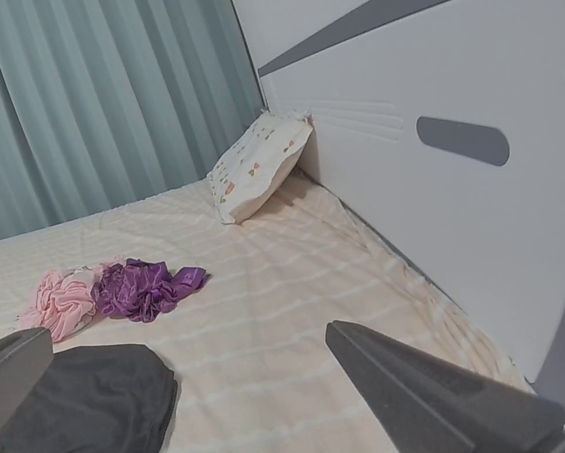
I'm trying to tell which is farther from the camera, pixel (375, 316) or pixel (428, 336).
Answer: I think pixel (375, 316).
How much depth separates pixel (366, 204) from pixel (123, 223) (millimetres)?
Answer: Pixel (123, 223) sits 495 millimetres further back.
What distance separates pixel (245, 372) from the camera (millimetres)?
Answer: Roughly 451 millimetres from the viewpoint.
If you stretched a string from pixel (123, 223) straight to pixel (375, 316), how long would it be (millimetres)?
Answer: Looks like 1091 millimetres.
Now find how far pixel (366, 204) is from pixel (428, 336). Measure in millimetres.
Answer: About 329 millimetres apart.
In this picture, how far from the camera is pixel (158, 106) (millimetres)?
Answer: 1578 millimetres or so.
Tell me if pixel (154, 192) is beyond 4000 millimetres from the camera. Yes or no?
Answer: No
